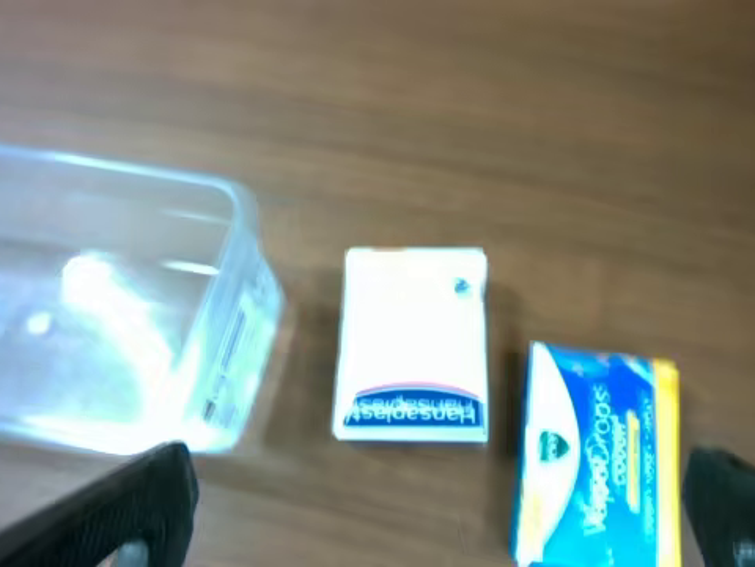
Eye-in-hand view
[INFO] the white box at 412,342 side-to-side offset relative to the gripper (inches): 0.9 to the left
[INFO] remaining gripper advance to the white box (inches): 6.6
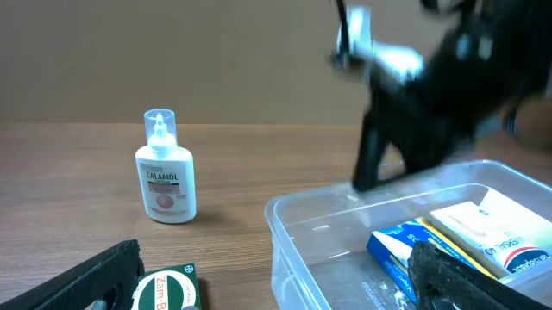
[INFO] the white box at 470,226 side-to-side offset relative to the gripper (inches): 8.9 to the right
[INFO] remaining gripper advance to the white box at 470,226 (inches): 7.3
